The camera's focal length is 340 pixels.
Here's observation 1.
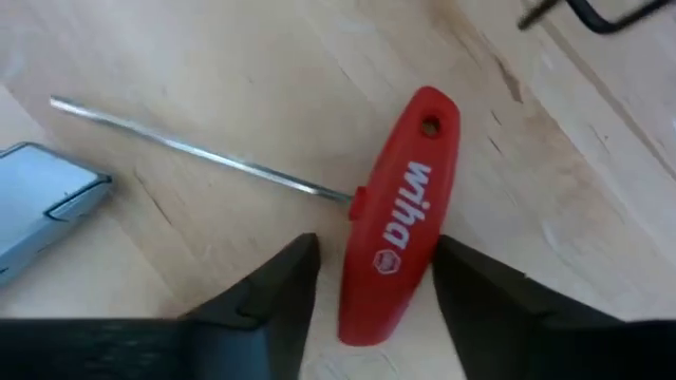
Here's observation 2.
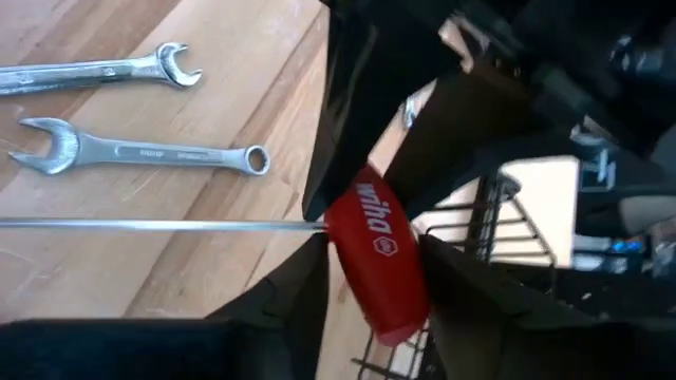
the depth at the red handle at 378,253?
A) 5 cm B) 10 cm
B

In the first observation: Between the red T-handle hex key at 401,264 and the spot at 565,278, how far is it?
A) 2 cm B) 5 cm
B

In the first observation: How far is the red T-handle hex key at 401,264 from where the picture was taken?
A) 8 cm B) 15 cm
A

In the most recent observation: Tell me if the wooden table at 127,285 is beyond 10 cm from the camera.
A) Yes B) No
A

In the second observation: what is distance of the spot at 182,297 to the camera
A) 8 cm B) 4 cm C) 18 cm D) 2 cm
C

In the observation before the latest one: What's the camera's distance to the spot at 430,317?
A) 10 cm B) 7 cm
A

